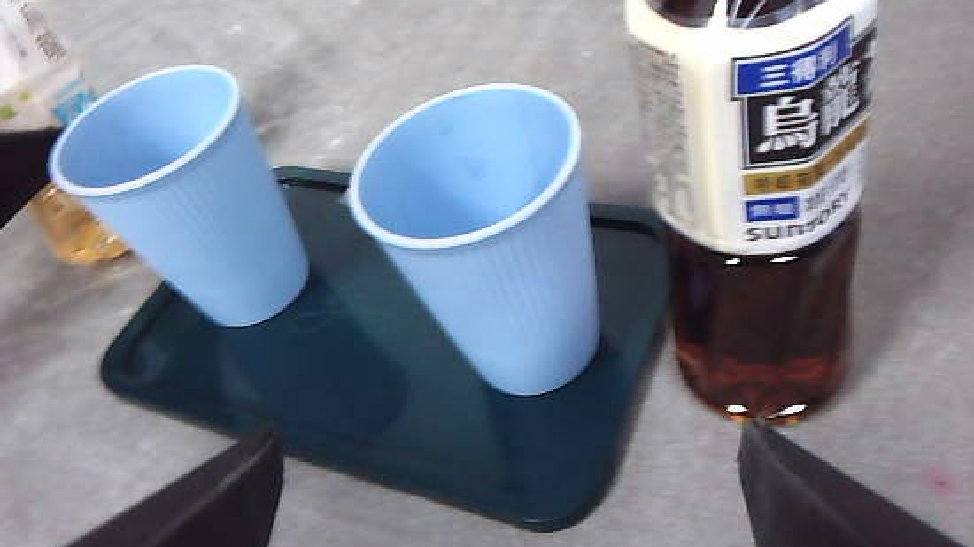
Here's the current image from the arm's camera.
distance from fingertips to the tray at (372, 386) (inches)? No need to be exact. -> approx 9 inches
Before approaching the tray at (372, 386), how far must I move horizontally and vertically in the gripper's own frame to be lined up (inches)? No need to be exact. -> 2 inches left and 4 inches down.
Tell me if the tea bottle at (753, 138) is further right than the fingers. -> Yes
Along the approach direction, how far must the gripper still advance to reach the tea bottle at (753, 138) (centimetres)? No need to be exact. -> Approximately 9 centimetres.
